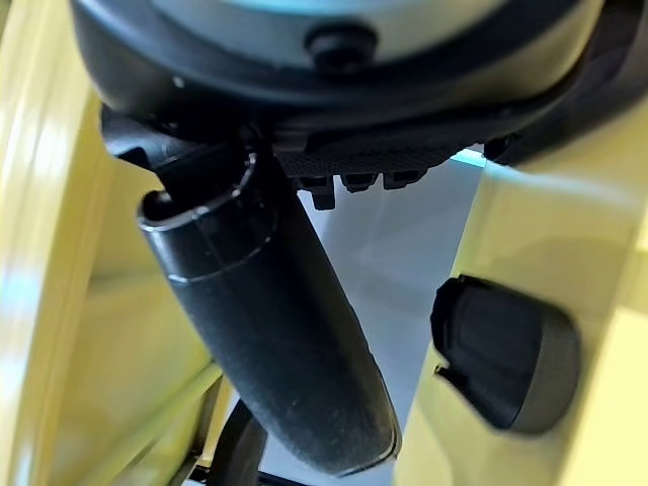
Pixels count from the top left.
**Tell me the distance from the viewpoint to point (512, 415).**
~11.0 in.

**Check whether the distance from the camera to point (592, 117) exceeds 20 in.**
No.

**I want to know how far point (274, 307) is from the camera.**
~2.6 in.

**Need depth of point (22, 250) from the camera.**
~6.0 in.

